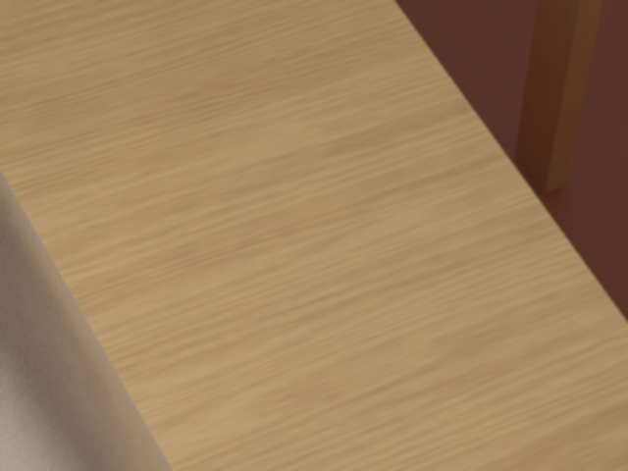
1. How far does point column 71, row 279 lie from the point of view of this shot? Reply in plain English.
Point column 71, row 279 sits about 83.4 centimetres away.
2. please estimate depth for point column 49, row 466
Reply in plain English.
It's 35.9 centimetres away.
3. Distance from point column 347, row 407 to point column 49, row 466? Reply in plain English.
Somewhere around 42.3 centimetres.
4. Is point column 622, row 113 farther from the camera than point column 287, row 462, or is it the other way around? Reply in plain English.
Point column 622, row 113, I'd say.
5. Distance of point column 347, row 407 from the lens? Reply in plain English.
Maybe 77.0 centimetres.
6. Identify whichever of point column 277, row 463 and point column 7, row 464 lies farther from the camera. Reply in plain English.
Point column 277, row 463, it's more distant.
